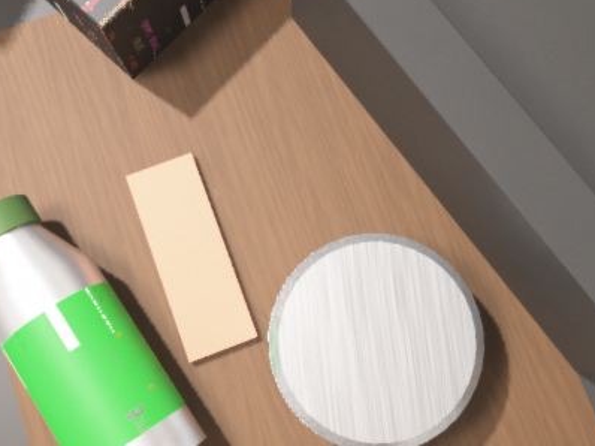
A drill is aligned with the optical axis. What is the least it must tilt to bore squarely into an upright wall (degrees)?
~82 deg
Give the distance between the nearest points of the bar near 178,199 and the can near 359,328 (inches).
~0.2 in
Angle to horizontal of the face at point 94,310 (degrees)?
~46 deg
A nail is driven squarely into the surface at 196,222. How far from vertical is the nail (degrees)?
~0 deg
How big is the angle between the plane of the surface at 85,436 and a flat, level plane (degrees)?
~23 deg
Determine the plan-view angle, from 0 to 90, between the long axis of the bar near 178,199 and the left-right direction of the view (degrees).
~69 deg
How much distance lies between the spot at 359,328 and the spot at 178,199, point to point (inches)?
~3.9 in
